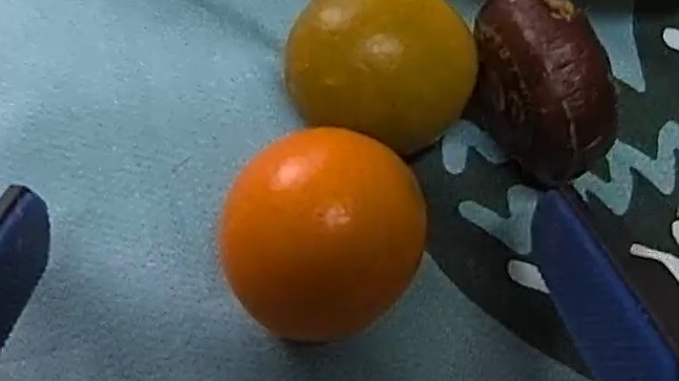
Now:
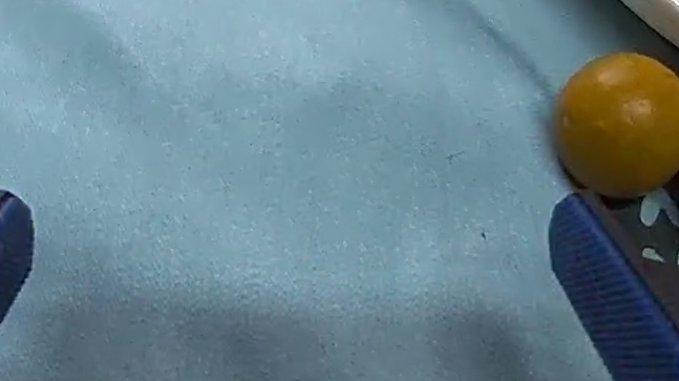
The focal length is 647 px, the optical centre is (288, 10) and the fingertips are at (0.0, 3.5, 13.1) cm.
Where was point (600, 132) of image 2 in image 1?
[332, 91]
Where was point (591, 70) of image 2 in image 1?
[309, 16]
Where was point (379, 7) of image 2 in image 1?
[67, 13]
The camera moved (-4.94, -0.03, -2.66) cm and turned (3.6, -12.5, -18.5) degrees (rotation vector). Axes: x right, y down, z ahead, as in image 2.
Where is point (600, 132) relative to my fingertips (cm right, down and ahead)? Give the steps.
Same point in image 1: (332, 91)
Lens distortion: too large to triangulate
Depth ~ 14.4 cm
Right of the camera ~ 7.7 cm
Down from the camera ~ 3.0 cm
From the fingertips = (right, down, depth) - fingertips = (7.7, 3.0, 14.4) - (0.0, 3.5, 13.1) = (7.7, -0.5, 1.3) cm
Between the fingers? no
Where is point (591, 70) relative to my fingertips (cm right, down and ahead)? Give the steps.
Same point in image 1: (309, 16)
Lens distortion: too large to triangulate
Depth ~ 15.3 cm
Right of the camera ~ 7.8 cm
Down from the camera ~ 1.5 cm
From the fingertips = (right, down, depth) - fingertips = (7.8, 1.5, 15.3) - (0.0, 3.5, 13.1) = (7.8, -2.0, 2.2) cm
Between the fingers? no
